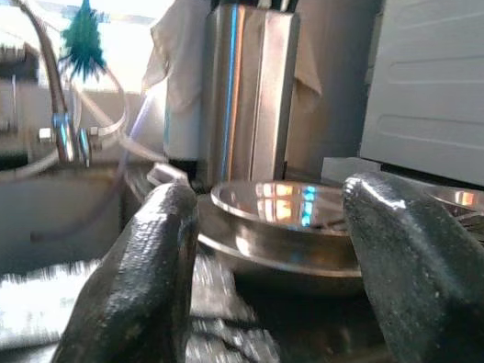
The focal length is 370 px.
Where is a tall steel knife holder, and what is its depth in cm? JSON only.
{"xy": [251, 44], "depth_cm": 44.5}
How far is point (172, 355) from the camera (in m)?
0.062
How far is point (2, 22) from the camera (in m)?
0.511
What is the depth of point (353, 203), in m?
0.091
